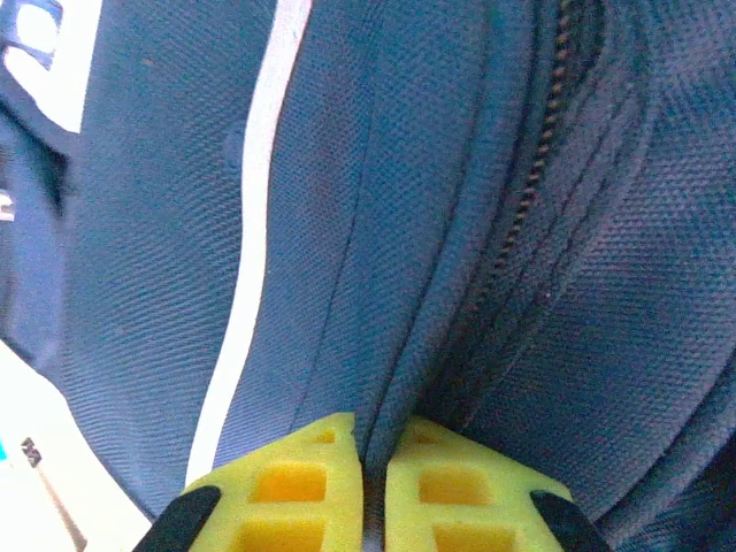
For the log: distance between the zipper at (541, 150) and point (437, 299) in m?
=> 0.03 m
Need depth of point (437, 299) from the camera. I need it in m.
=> 0.07 m
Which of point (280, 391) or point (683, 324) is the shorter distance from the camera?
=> point (683, 324)
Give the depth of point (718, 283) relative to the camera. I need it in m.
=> 0.07 m
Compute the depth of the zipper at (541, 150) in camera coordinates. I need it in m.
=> 0.07 m
